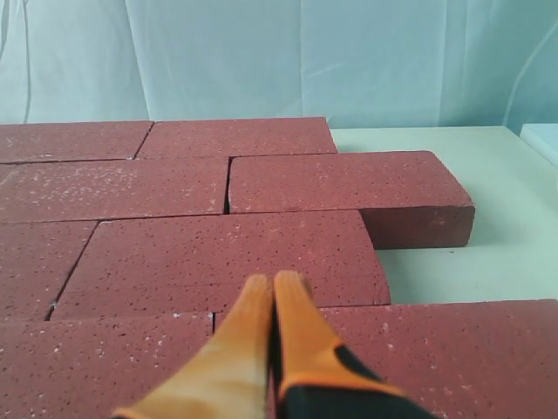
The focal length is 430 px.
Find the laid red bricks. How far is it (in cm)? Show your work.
Pixel: (227, 257)
Edges: (75, 270), (376, 256)
Size in pixels = sqrt((376 - 75)^2 + (270 - 256)^2) = 301 px
True size: about 23.6 cm
Distance = focal length * true size / size in pixels = 430 * 23.6 / 301 = 33.7 cm
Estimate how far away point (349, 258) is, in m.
0.341
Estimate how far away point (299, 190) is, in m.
0.433
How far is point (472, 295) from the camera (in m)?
0.376
